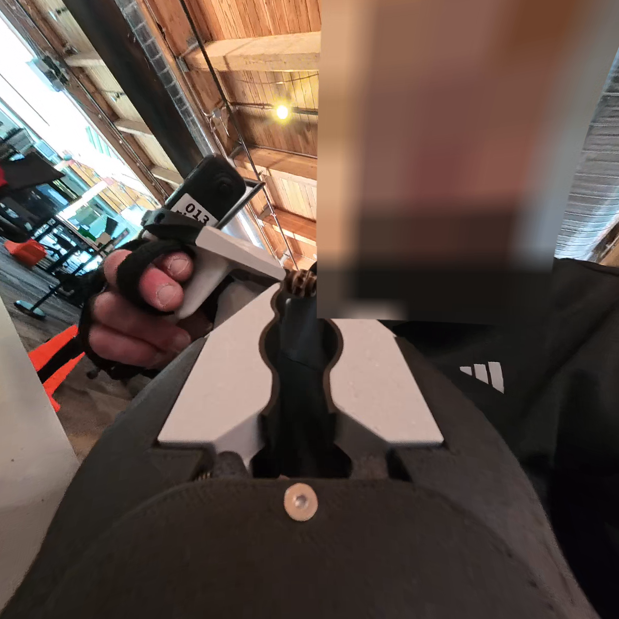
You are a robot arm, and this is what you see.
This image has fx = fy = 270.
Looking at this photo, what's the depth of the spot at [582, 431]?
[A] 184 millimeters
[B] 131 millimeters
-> A
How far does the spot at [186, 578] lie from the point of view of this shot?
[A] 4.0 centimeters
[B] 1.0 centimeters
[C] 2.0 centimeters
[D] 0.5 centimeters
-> A
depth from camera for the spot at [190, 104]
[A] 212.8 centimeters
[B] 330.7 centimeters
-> B
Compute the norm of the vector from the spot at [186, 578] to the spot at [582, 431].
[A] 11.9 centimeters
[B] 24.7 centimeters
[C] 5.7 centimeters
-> B
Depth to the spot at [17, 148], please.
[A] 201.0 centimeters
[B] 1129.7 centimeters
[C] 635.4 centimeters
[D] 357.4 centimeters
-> A
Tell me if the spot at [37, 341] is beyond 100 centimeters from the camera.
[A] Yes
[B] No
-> A
